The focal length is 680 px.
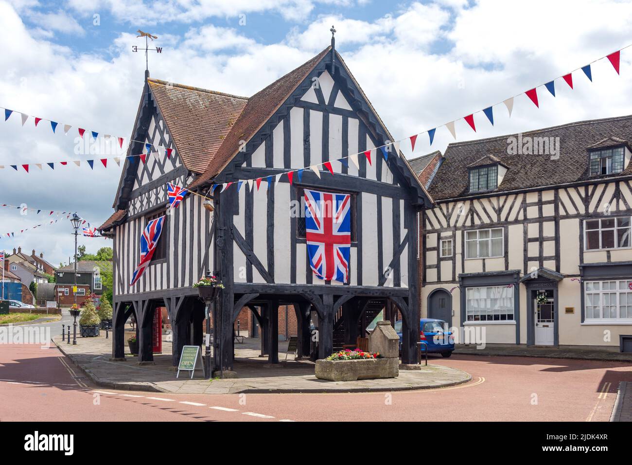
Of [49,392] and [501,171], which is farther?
[501,171]

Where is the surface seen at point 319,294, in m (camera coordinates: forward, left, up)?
(19.17, -0.09, -1.75)

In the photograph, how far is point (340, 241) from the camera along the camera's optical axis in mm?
19531

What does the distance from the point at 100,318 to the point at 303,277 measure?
105ft

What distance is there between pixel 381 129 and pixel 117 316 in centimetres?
1190

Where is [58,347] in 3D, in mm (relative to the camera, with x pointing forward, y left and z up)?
(31641, 12021, -5359)

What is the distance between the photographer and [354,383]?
15.9m

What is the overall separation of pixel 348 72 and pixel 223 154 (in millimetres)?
4532

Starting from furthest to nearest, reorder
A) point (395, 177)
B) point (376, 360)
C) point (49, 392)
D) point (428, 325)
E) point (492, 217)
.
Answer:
point (492, 217) → point (428, 325) → point (395, 177) → point (376, 360) → point (49, 392)

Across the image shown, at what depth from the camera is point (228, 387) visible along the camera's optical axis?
49.6 ft

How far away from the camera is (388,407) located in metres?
11.9

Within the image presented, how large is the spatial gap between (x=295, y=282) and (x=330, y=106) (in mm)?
5320

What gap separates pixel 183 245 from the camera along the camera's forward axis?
1959cm

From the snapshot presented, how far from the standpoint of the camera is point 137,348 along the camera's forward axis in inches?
1024

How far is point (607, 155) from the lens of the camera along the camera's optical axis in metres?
28.9

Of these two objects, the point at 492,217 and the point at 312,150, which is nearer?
the point at 312,150

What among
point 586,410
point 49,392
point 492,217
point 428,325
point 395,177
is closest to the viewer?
point 586,410

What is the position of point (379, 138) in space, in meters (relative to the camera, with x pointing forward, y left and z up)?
(20.84, -1.96, 2.89)

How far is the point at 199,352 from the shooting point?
18016 mm

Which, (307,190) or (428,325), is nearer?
(307,190)

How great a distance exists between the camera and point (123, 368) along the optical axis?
67.1 ft

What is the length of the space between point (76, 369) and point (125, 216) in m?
5.73

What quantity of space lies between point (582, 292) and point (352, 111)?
1469cm
